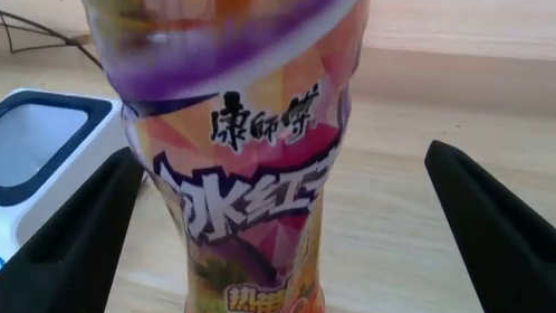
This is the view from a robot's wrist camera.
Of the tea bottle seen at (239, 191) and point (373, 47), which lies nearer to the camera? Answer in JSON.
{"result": "tea bottle seen at (239, 191)"}

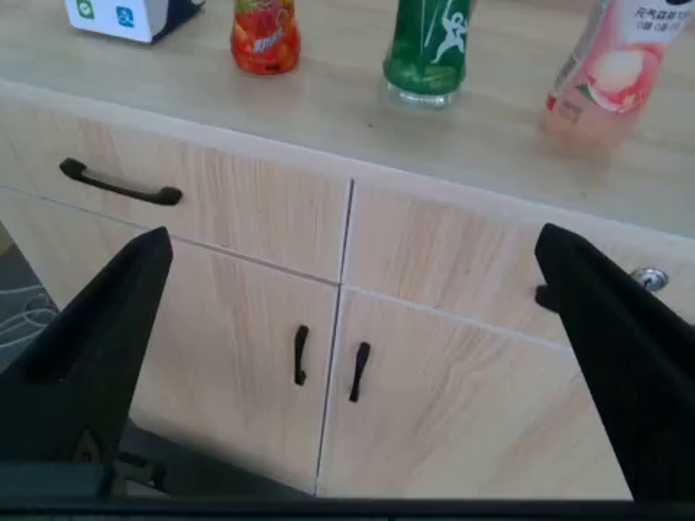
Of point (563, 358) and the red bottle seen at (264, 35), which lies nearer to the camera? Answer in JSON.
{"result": "red bottle seen at (264, 35)"}

